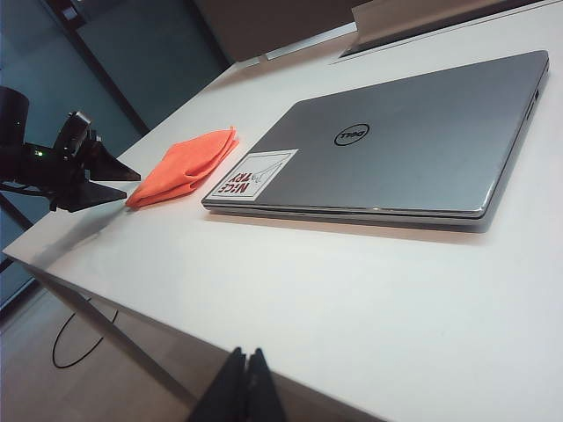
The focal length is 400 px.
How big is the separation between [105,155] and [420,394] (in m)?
0.528

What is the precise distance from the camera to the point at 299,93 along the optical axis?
69.1 centimetres

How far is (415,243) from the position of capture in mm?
291

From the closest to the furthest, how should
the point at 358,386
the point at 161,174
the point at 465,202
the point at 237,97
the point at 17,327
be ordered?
the point at 358,386, the point at 465,202, the point at 161,174, the point at 237,97, the point at 17,327

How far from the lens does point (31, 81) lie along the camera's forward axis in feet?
7.876

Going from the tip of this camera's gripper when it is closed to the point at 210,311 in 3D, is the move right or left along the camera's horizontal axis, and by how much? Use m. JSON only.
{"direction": "left", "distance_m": 0.056}

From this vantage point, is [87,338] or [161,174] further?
[87,338]

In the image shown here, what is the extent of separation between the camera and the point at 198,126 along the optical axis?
0.850 metres

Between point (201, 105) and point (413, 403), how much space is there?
89.6 cm

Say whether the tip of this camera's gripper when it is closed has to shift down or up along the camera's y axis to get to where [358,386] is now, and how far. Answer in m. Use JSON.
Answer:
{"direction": "down", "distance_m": 0.063}

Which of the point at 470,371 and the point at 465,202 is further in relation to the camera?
the point at 465,202

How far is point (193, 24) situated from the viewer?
10.527 feet

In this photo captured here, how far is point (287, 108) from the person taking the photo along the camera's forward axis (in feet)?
2.175

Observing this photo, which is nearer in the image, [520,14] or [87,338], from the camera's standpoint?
[520,14]

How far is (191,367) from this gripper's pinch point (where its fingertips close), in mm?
1373

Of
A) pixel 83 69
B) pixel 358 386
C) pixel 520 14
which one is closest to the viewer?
pixel 358 386

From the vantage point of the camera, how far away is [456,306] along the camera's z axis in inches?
9.34

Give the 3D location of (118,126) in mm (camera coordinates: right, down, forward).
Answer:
(-1173, -583, 2803)

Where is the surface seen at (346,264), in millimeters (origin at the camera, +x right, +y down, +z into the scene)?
(46, 42, 308)

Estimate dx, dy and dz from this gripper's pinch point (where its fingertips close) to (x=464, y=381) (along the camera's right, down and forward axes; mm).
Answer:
(99, 49, 107)

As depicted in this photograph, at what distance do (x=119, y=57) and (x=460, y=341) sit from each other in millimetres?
3055

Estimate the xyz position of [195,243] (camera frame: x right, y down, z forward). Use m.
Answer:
(-0.102, 0.038, 0.450)

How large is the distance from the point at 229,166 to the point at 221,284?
257mm

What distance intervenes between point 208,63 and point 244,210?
3.210 m

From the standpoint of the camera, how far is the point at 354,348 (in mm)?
247

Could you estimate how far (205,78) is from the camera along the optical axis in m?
3.322

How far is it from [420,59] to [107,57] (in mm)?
2697
